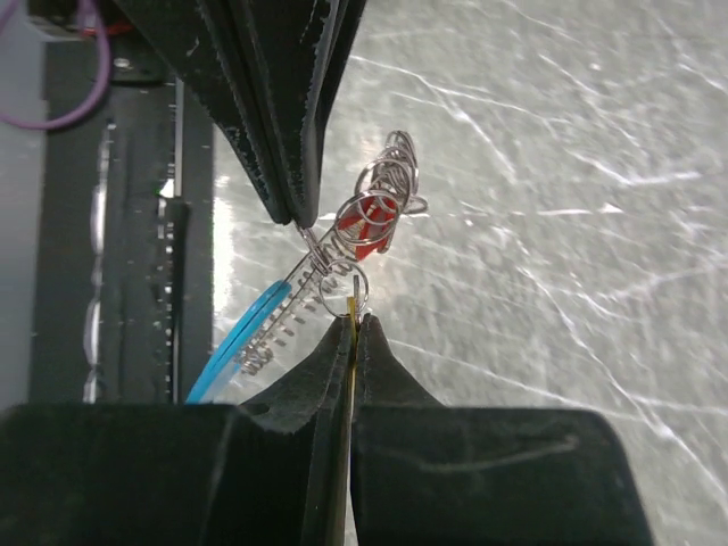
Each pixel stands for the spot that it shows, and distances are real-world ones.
[INFO] distance between the spot at (606, 26) and the spot at (672, 319): 35.7 centimetres
[INFO] depth reading for the spot at (412, 124): 47.9 centimetres
[INFO] distance camera to the spot at (606, 26): 53.8 centimetres
[INFO] viewer distance to the spot at (171, 379): 40.0 centimetres
[INFO] sensor-to-spot at (514, 121) distance: 49.5 centimetres
[INFO] the spot at (27, 222) observed depth: 41.0 centimetres
